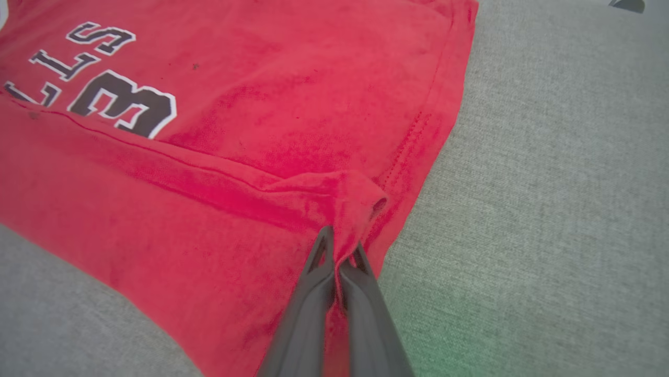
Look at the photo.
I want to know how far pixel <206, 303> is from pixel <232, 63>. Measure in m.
0.130

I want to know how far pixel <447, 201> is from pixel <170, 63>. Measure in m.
0.183

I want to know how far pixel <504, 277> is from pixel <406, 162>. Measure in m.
0.066

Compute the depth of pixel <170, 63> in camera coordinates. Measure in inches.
6.3

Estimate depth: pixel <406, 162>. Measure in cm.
12.3

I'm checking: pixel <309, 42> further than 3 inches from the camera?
yes

